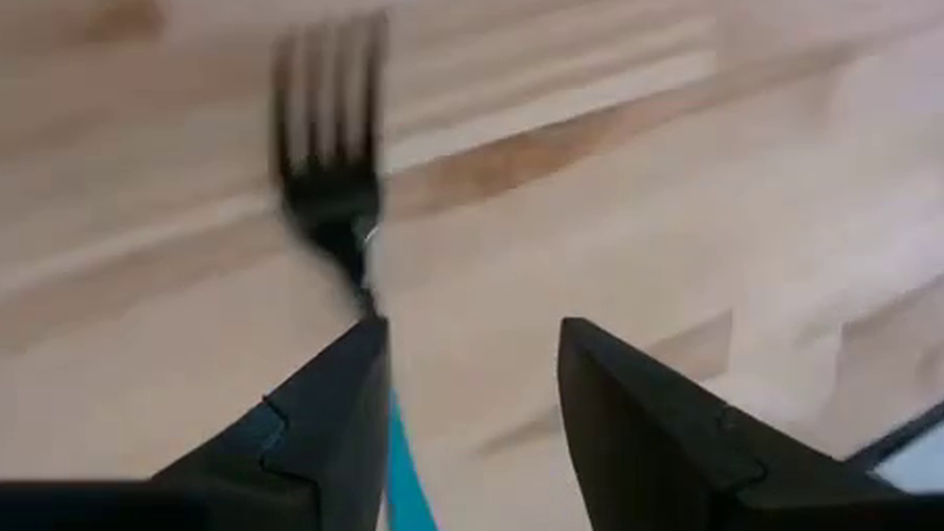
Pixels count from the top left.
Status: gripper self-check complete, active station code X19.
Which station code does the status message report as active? X19
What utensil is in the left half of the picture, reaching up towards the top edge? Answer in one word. Fork
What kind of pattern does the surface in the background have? Wood grain
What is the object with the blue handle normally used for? It is used for picking up and eating food.
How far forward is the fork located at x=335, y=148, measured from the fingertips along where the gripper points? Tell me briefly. Looks like 2.7 inches.
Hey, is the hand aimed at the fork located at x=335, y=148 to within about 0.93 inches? No
